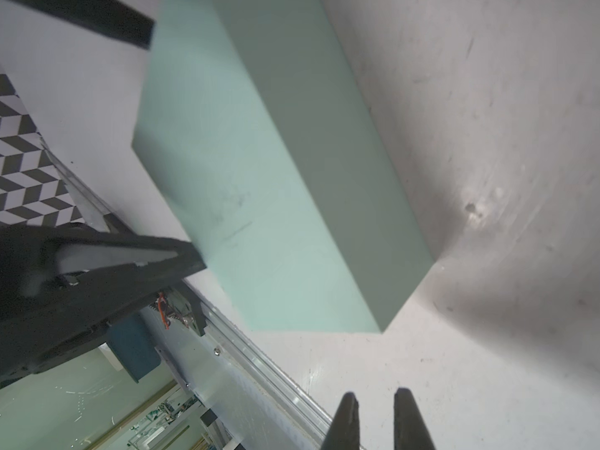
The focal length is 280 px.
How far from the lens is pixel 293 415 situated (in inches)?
10.10

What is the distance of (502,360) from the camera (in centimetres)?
8.3

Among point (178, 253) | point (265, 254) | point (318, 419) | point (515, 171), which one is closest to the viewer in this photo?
point (515, 171)

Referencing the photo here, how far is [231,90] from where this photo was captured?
70mm

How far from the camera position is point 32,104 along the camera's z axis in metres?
0.427

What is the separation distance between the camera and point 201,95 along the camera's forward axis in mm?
78

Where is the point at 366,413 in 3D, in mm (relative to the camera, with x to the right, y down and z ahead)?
(41, 107, 160)

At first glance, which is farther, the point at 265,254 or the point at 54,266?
the point at 54,266

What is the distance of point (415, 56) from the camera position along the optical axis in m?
0.068

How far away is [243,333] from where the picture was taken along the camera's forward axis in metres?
0.252

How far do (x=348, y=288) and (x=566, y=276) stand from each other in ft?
0.186

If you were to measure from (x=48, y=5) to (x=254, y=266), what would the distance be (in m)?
0.083

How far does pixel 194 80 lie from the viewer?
3.06 inches

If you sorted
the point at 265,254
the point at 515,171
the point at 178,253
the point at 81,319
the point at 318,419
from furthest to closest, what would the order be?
the point at 318,419 > the point at 178,253 > the point at 81,319 > the point at 265,254 > the point at 515,171

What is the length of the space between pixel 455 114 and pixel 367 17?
1.28 inches

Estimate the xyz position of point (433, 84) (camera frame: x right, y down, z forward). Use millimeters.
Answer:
(34, -33, 68)

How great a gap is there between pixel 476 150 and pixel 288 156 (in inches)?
1.86

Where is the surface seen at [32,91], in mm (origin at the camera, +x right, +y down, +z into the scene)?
(-302, -142, 393)

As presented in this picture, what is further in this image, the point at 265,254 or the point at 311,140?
the point at 265,254

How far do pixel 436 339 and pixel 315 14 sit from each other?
0.108m

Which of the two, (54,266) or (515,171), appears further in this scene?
(54,266)

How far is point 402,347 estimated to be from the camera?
0.115m
